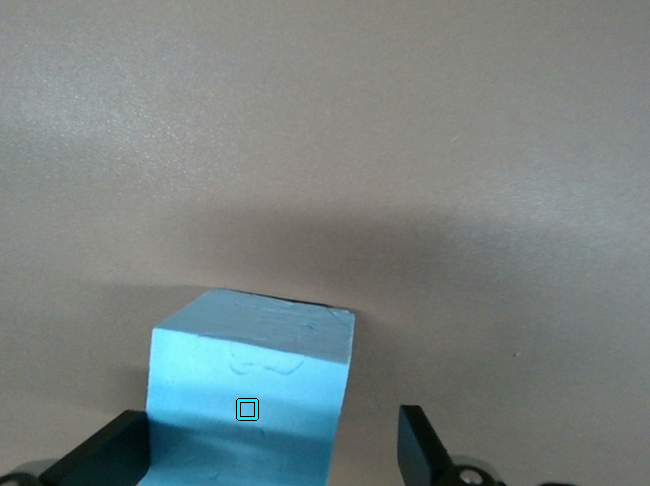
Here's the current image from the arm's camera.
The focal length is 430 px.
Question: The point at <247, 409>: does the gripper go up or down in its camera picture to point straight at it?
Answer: Up

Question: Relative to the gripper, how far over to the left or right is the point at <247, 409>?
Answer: Left: 0.006 meters

